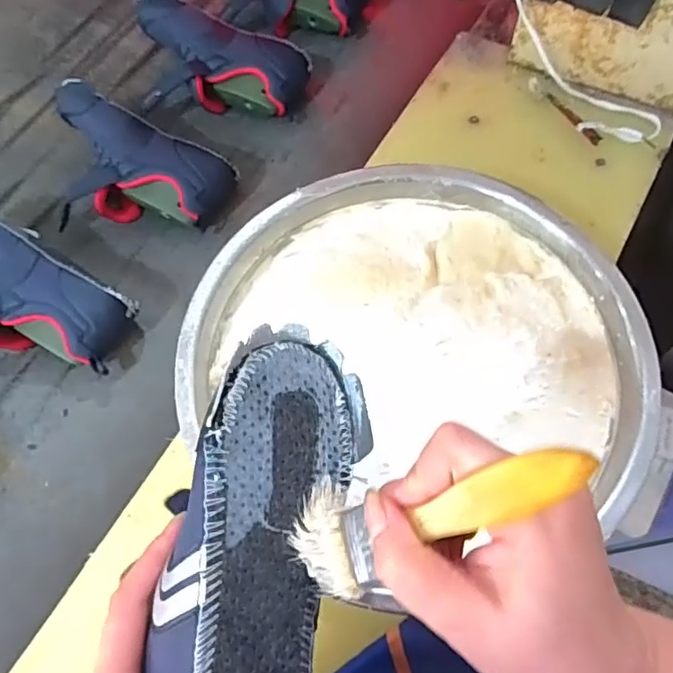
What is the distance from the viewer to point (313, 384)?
308 mm

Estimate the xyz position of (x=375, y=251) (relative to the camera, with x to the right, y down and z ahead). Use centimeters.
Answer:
(3.4, -7.4, 49.7)

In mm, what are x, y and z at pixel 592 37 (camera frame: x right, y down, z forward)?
(270, -315, 604)

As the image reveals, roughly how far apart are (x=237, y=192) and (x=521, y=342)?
1.242 feet

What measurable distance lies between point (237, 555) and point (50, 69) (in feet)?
2.528

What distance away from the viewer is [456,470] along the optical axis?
0.215 meters

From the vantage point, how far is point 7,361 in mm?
593

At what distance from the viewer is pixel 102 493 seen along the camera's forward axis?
0.523 m

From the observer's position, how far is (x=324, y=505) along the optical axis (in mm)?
280

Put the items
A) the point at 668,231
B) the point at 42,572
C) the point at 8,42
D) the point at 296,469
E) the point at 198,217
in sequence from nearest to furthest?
the point at 296,469
the point at 42,572
the point at 198,217
the point at 8,42
the point at 668,231

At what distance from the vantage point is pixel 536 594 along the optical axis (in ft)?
0.654

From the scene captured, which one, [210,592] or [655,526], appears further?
[655,526]

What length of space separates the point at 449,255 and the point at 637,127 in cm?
30.2

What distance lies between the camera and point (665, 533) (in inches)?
32.51

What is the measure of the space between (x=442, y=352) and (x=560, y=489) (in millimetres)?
282

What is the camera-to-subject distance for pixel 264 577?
25.8 centimetres

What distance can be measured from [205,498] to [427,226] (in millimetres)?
330

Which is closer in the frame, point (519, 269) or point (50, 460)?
point (519, 269)

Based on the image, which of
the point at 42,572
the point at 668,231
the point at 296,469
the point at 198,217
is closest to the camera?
the point at 296,469

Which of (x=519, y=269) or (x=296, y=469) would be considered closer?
(x=296, y=469)

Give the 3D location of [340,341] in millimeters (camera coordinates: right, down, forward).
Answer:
(3, 4, 462)

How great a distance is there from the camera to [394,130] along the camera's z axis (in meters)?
0.642

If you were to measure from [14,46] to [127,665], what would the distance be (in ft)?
2.736
